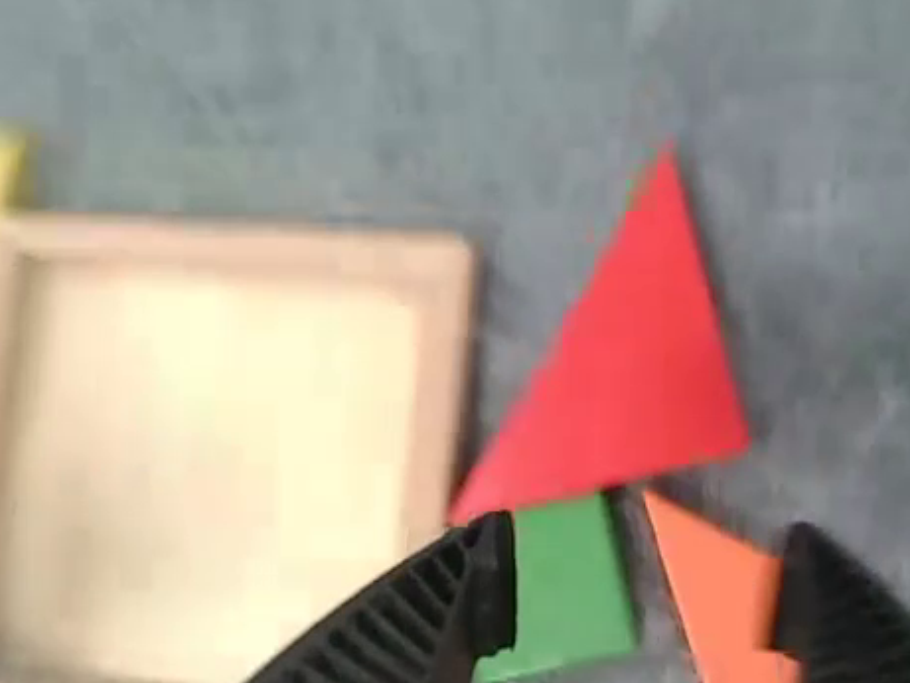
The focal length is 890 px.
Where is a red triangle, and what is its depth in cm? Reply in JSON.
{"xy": [622, 372], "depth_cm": 19.6}
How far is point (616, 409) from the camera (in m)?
0.194
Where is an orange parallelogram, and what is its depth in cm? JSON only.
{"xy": [733, 618], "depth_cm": 18.5}
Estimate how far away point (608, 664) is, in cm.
19.5
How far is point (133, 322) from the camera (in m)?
0.216
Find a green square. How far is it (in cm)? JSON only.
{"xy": [559, 589], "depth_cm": 18.9}
